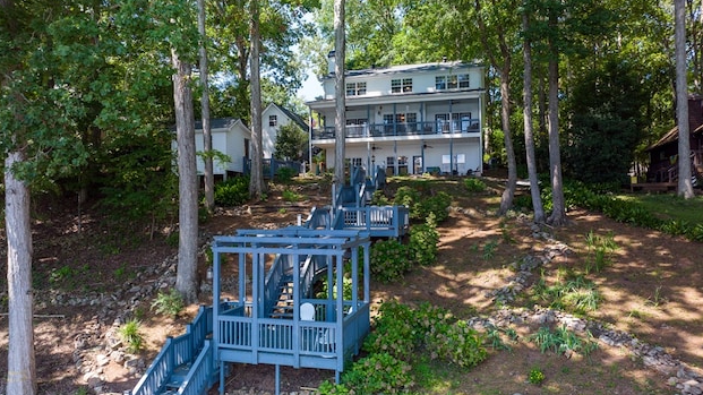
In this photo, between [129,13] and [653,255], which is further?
[653,255]

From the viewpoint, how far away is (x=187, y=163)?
502 inches

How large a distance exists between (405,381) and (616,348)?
13.9ft

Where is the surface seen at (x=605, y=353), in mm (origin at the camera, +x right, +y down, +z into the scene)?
(4836, 2980, 8927)

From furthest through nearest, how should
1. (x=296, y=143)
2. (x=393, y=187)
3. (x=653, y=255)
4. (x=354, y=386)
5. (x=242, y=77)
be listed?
1. (x=296, y=143)
2. (x=242, y=77)
3. (x=393, y=187)
4. (x=653, y=255)
5. (x=354, y=386)

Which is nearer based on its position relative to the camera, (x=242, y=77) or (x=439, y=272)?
(x=439, y=272)

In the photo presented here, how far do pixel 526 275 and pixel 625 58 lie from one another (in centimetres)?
2180

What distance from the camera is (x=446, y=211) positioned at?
56.4 ft

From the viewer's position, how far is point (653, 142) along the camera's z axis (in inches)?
1222

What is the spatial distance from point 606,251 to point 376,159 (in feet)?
61.8

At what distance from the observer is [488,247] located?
14138 mm

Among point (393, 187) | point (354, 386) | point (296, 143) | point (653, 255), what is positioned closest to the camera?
point (354, 386)

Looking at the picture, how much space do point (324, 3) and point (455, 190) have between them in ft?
76.1

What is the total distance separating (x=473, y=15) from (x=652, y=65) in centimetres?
1657

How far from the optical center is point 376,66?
126 feet

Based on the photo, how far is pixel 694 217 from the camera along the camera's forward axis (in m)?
15.4

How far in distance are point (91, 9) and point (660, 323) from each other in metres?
15.0

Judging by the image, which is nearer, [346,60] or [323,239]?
[323,239]

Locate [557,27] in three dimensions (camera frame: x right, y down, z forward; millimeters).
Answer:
(6762, -5573, 15318)

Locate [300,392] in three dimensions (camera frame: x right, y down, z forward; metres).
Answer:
(-0.98, 3.76, 9.01)

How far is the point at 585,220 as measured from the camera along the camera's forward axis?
1678 centimetres

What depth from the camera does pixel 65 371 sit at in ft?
34.5

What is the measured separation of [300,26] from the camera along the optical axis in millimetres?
26579
